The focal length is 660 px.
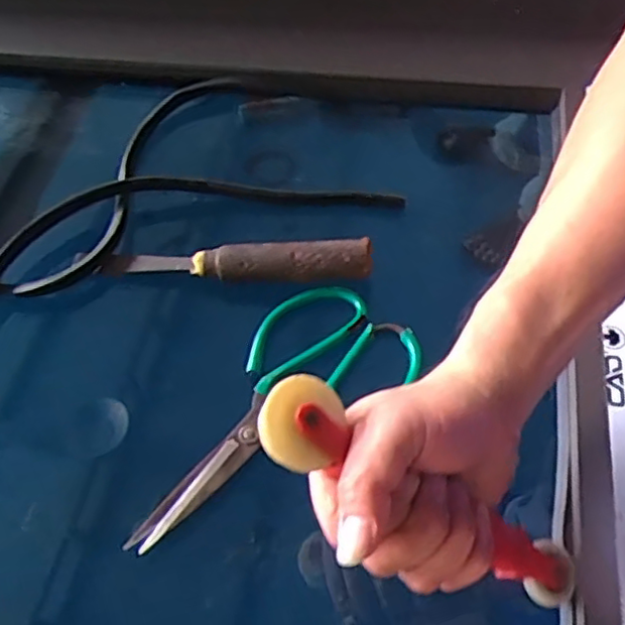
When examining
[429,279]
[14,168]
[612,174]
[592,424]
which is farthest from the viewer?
[429,279]

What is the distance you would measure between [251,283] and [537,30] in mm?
388

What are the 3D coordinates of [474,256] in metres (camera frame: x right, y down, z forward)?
(0.445, -0.154, 1.826)

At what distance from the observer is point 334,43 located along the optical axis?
2.226ft

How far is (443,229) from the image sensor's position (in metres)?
1.720

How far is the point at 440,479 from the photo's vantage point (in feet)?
1.040

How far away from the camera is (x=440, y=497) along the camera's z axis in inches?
12.40

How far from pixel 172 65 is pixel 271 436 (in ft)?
1.556

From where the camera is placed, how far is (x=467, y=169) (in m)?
1.586

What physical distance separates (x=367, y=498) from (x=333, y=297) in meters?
0.221

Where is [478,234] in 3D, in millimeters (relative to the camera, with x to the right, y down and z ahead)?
(441, -208, 1764)

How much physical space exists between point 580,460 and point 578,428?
19mm

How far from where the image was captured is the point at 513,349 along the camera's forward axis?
0.338 meters

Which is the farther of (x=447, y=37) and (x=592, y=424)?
(x=447, y=37)

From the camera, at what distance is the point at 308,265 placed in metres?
0.484

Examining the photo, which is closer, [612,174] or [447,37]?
[612,174]

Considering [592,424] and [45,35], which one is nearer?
[592,424]

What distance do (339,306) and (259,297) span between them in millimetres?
63

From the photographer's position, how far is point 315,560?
497 millimetres

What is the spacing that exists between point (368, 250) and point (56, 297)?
0.245m

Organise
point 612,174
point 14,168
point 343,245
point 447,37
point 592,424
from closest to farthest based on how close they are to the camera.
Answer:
point 612,174 < point 592,424 < point 343,245 < point 14,168 < point 447,37

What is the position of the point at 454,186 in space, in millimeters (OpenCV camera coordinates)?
(346, -307, 1623)

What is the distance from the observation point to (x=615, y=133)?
1.100ft
